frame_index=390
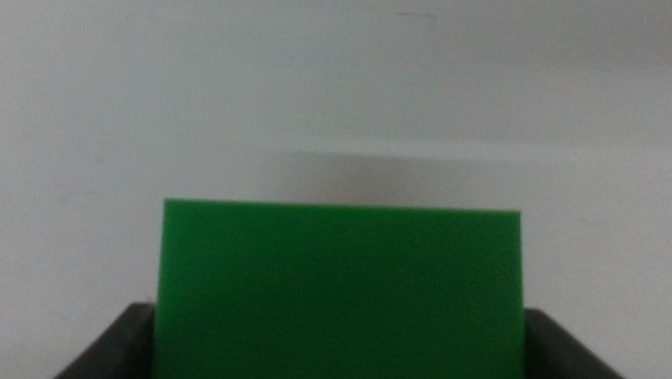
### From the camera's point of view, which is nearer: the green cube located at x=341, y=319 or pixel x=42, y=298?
The green cube located at x=341, y=319.

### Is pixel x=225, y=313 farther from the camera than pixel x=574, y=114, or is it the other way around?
Pixel x=574, y=114.

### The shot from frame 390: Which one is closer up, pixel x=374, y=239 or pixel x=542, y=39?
Pixel x=374, y=239.

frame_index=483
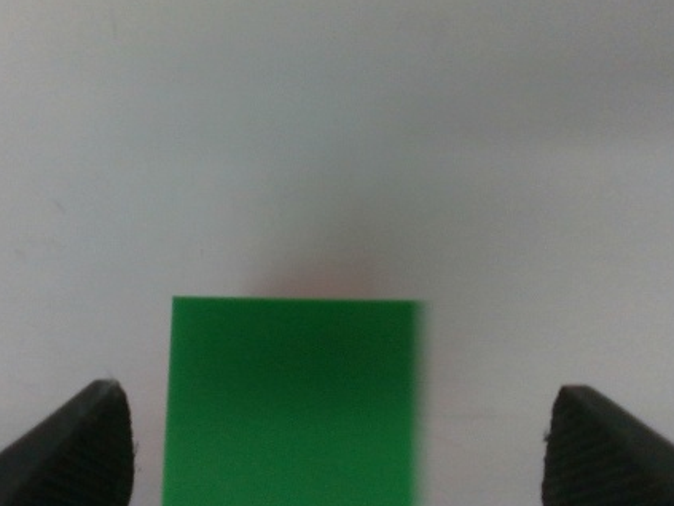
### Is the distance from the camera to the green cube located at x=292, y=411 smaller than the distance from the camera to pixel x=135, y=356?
Yes.

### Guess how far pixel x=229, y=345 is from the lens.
143 millimetres.

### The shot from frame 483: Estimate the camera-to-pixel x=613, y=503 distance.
100 millimetres.

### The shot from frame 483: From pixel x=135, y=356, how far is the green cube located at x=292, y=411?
106 millimetres.

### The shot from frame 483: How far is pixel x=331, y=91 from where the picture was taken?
255 millimetres.

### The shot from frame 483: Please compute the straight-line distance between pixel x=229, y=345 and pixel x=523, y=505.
135 millimetres.

